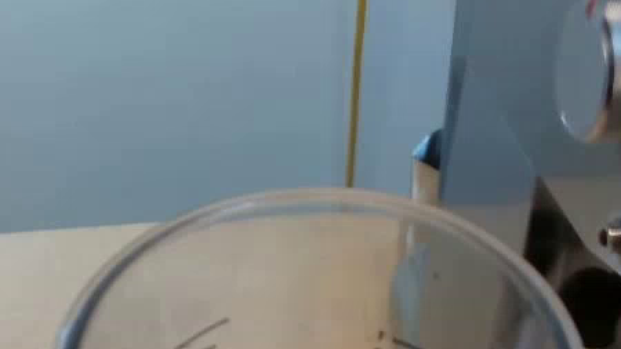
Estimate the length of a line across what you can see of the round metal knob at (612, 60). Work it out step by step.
True size ≈ 3.6 cm
Edges: (612, 0), (612, 140)
Size in the image = 140 − 0 = 140 px
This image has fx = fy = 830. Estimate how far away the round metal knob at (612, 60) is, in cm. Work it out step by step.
Distance from the camera = focal length × true size / size in the image = 830 × 3.6 / 140 = 21.3 cm
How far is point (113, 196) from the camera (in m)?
1.221
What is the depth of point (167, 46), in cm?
108.1
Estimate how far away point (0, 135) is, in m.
1.146
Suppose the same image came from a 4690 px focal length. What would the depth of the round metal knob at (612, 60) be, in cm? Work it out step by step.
Distance from the camera = focal length × true size / size in the image = 4690 × 3.6 / 140 = 120.6 cm
